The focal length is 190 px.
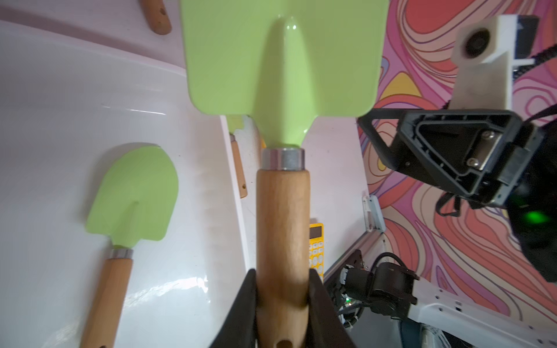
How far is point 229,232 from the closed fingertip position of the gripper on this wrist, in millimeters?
141

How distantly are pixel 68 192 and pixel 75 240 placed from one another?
41mm

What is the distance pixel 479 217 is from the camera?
19.89 inches

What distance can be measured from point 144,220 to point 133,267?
4.5 cm

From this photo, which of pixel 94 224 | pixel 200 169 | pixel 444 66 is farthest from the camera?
pixel 444 66

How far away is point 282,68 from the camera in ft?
0.219

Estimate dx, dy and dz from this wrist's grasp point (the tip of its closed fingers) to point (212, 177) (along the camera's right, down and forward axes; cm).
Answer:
(-8.1, -4.4, 14.0)

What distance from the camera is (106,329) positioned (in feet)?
0.528

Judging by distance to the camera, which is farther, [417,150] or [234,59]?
[417,150]

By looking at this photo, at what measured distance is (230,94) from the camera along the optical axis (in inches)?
2.81

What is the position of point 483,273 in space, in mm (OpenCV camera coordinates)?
(547, 256, 517)

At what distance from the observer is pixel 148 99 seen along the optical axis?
0.213m

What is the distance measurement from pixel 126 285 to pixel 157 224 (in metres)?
0.056

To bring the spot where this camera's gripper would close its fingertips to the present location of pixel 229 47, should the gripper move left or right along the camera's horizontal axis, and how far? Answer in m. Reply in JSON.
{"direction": "left", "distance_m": 0.017}

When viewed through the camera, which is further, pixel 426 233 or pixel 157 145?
pixel 426 233

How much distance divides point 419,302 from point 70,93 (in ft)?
1.820

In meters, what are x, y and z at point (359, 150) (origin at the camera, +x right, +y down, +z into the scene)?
(0.256, -0.064, 0.622)

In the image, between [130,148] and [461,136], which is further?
[130,148]

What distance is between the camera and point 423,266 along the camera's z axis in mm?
613

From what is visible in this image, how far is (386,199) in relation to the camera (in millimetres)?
662

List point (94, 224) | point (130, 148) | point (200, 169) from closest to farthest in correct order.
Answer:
point (94, 224) < point (130, 148) < point (200, 169)

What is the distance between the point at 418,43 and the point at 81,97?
732 millimetres

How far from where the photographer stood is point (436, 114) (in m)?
0.153

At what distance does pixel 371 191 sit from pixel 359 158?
14.3 centimetres

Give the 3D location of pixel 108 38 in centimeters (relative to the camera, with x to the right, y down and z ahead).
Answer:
(-18.2, -13.3, 20.7)

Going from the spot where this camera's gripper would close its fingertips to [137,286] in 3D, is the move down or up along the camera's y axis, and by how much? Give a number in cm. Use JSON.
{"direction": "down", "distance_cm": 6.1}

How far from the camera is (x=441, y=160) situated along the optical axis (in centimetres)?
15.8
